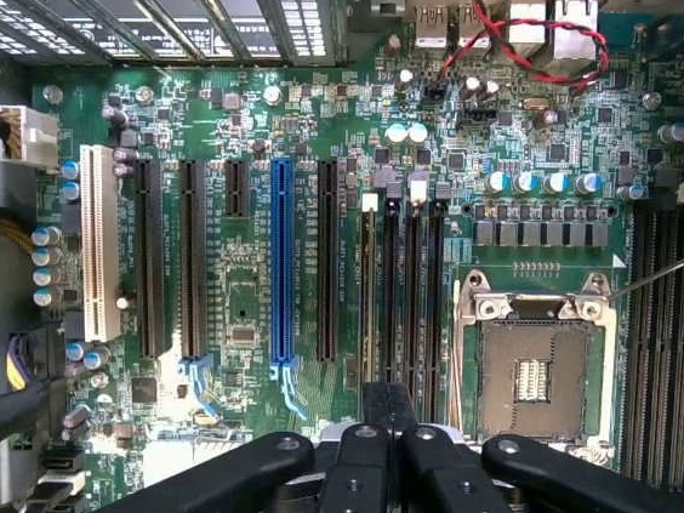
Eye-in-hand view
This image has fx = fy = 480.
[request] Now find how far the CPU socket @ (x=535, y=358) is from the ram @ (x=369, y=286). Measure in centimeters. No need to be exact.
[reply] roughly 8 cm
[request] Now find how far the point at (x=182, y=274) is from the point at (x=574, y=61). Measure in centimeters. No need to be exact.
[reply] roughly 18 cm
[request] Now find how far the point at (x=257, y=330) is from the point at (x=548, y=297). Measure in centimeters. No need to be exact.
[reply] roughly 13 cm
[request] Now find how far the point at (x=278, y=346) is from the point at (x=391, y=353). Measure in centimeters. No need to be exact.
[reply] roughly 5 cm
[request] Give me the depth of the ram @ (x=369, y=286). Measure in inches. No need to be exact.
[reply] Close to 9 in.
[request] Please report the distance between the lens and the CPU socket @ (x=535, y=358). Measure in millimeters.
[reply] Approximately 218 mm.
